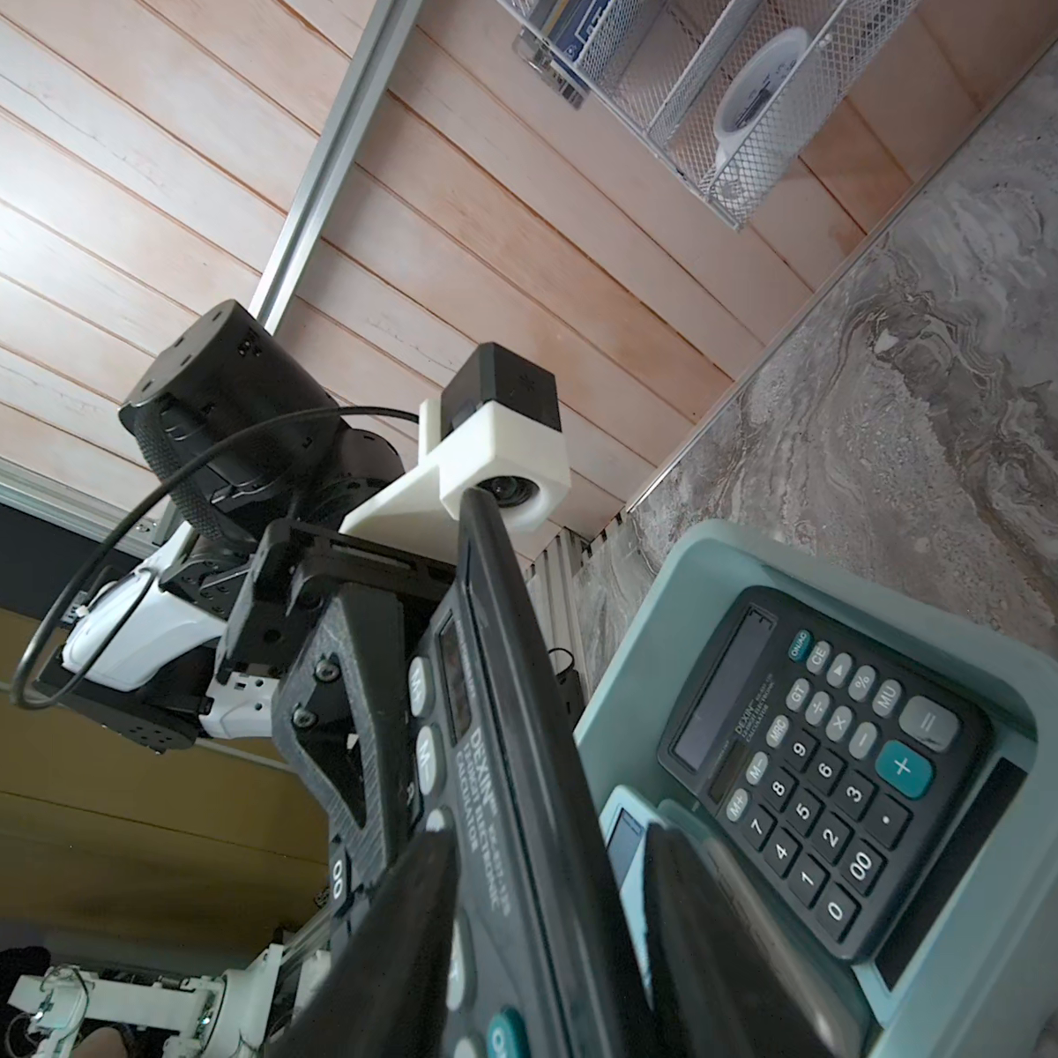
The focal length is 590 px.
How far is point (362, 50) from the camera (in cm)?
46.7
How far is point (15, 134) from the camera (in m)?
0.51
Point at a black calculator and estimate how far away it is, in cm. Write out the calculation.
Location: (825, 743)
Edge pixels: (682, 693), (935, 845)
Apparent size = √((935 - 682)² + (845 - 693)²) = 295 px
Real size ≈ 14.7 cm
Depth = focal length · real size / apparent size = 590 · 14.7 / 295 = 29.4 cm
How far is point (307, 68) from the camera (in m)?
0.49
